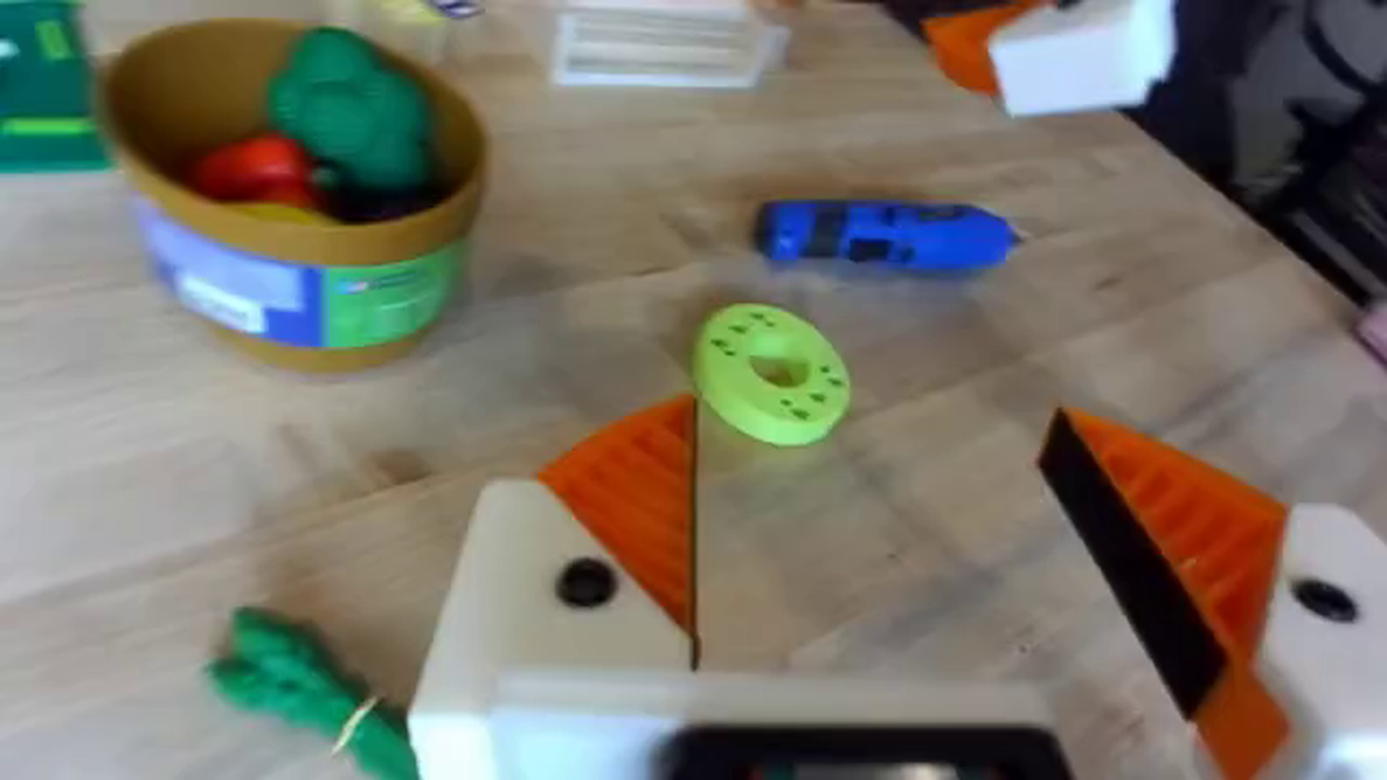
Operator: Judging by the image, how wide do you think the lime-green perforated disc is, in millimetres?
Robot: 90
